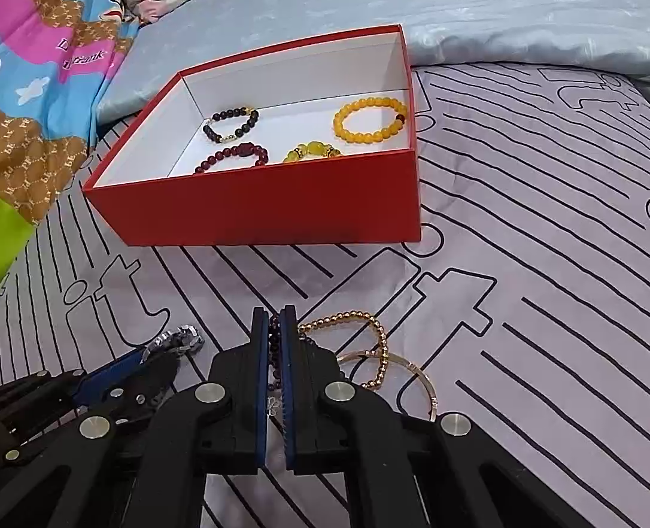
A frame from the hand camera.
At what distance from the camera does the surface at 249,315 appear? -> Roughly 21.1 centimetres.
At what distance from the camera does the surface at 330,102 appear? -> Roughly 32.8 centimetres.
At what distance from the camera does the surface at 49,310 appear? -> Roughly 25.1 centimetres.
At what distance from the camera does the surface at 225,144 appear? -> Roughly 32.6 centimetres.
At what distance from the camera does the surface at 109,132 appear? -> Roughly 43.6 centimetres.
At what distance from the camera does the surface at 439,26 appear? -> Roughly 30.9 centimetres.
